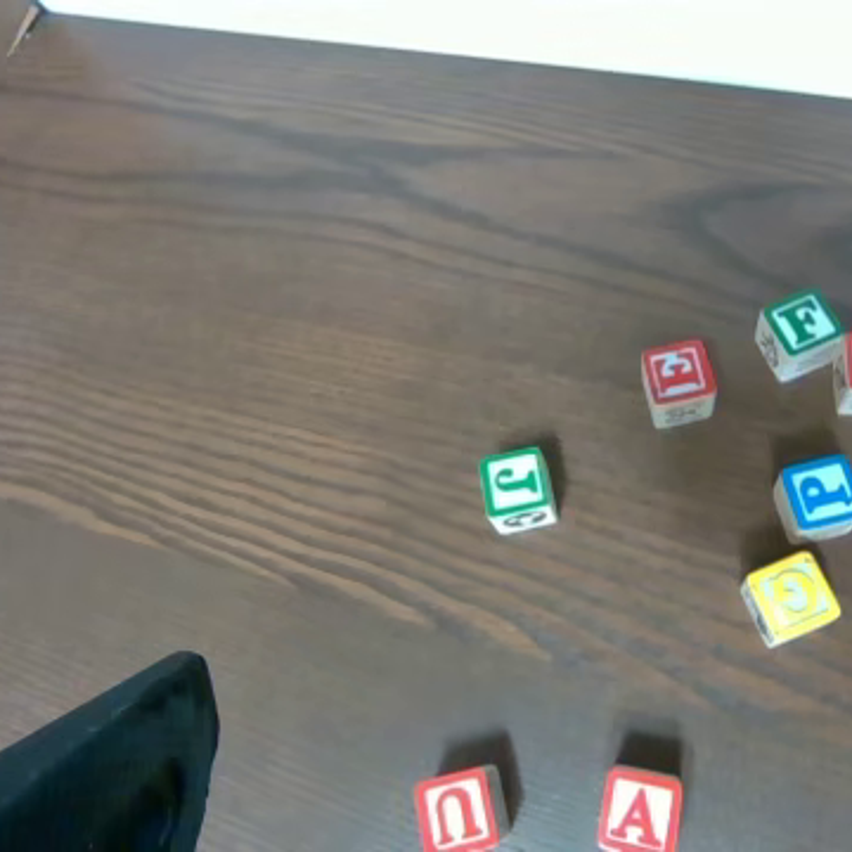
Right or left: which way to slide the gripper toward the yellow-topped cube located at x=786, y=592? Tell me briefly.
Going by the photo, right.
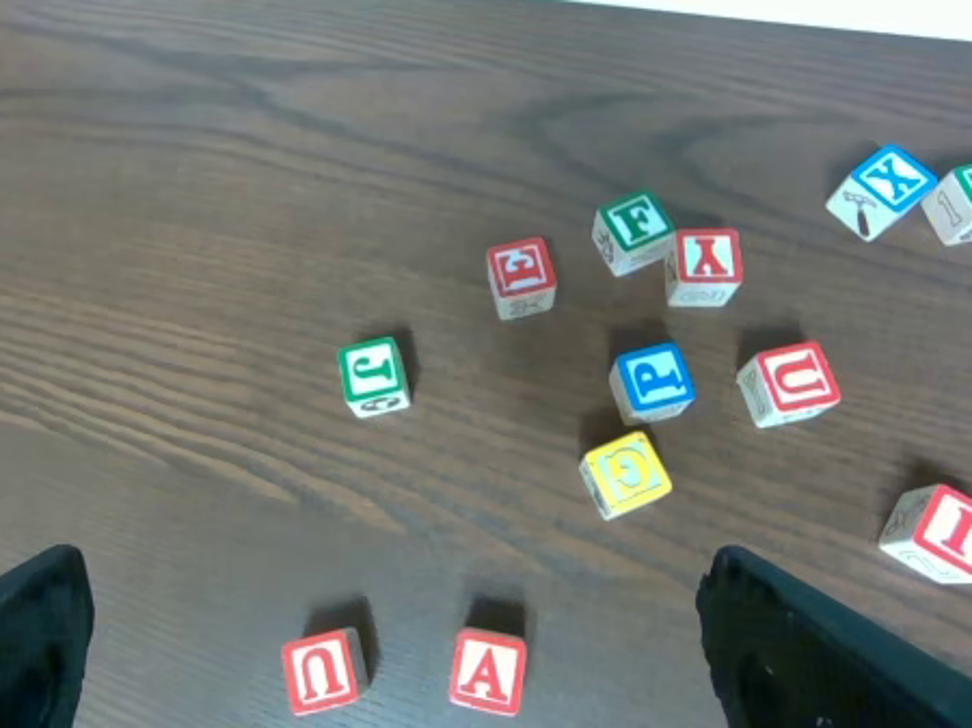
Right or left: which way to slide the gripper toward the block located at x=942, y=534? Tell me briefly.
Going by the photo, right.
